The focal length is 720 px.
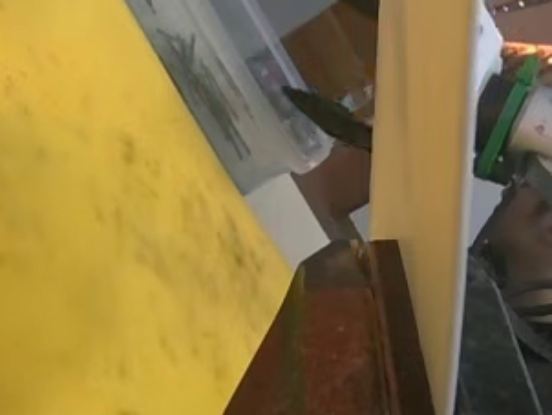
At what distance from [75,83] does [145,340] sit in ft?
0.381

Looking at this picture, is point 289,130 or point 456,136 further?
point 289,130

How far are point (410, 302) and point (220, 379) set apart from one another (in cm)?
23.1

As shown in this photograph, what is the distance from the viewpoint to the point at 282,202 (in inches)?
23.43

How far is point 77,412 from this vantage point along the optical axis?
0.205 metres

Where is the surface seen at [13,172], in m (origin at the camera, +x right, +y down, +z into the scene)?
(-0.083, -0.011, 0.236)

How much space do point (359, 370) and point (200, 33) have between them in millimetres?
422

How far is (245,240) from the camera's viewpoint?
39.0cm

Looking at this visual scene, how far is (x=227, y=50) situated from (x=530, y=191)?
0.207 m

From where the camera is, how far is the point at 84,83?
31.5 centimetres

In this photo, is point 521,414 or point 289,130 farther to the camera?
point 289,130

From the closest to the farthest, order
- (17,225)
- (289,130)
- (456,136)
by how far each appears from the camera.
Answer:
(456,136) → (17,225) → (289,130)

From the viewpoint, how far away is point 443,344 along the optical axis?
0.061 m

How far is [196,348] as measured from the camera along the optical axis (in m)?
0.285

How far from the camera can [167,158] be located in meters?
0.354

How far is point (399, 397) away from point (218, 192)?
1.093ft

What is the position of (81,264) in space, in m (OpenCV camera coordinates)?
(-0.064, 0.019, 0.244)

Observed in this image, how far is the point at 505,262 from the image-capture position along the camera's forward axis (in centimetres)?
42.4

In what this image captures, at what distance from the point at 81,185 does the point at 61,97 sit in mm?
44

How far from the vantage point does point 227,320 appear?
323 mm

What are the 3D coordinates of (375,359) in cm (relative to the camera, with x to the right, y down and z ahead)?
(0.9, 1.4, 6.6)

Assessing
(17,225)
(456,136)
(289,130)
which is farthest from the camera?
(289,130)

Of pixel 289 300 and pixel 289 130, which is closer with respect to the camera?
pixel 289 300
